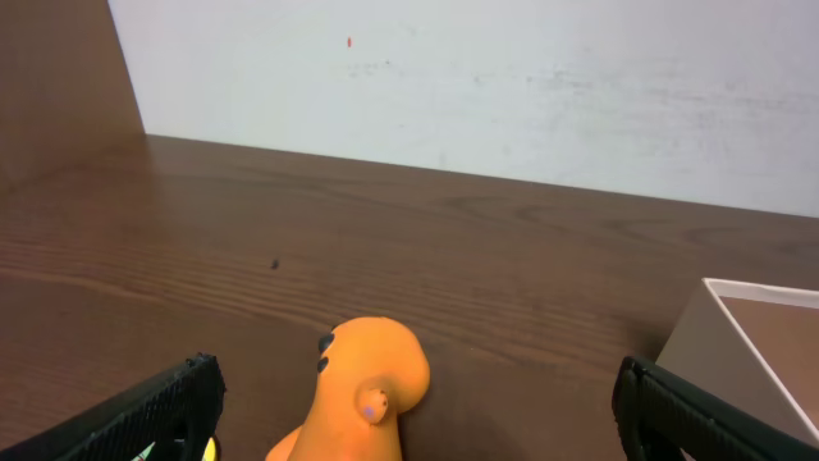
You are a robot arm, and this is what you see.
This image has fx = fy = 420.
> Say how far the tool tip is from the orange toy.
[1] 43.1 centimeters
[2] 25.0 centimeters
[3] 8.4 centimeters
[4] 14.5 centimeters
[4] 14.5 centimeters
